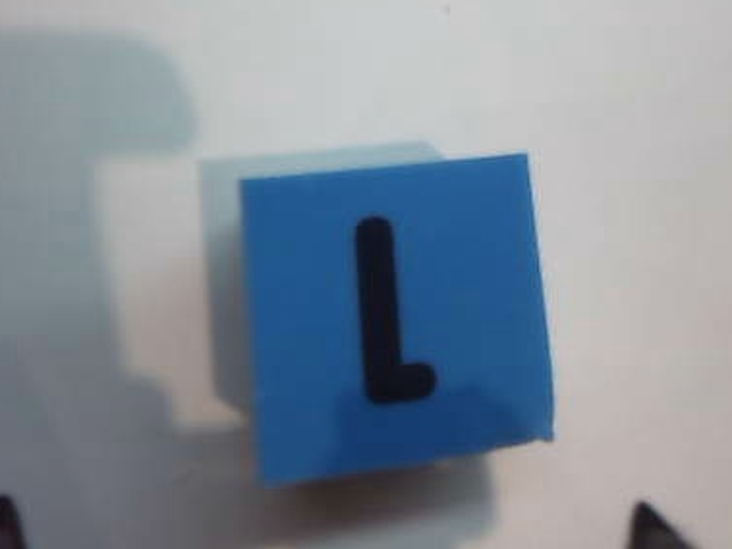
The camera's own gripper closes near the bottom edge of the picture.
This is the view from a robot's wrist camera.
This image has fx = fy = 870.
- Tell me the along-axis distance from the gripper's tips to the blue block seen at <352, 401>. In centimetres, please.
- 4.5 cm
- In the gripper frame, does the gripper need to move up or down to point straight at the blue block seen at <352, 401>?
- down
